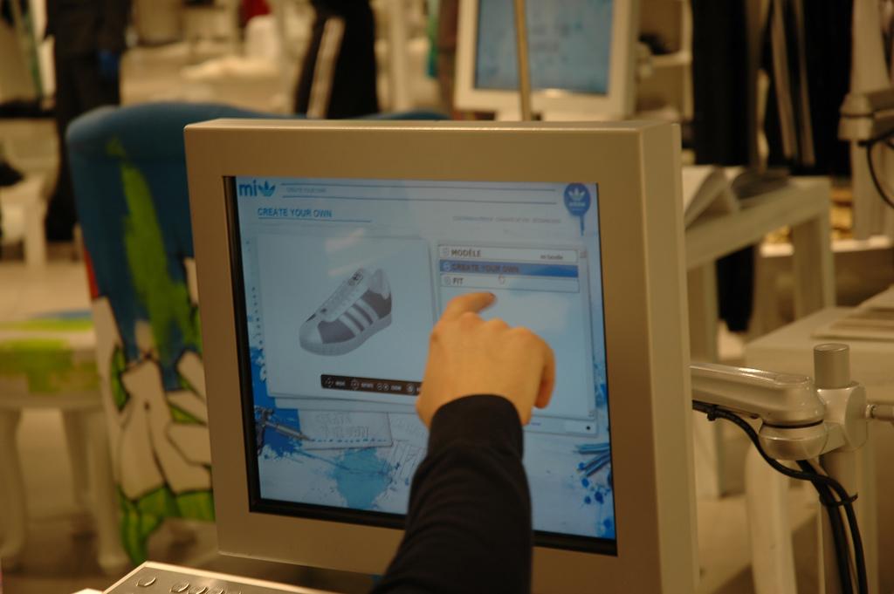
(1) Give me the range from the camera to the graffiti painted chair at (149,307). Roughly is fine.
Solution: About 10 feet
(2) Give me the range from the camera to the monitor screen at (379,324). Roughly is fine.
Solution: About 5 feet
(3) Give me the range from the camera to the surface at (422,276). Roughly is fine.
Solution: About 5 feet
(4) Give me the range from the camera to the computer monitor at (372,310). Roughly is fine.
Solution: About 5 feet
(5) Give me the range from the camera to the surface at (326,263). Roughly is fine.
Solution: About 5 feet
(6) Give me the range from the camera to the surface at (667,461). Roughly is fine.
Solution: About 5 feet
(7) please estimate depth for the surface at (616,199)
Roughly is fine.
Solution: About 5 feet
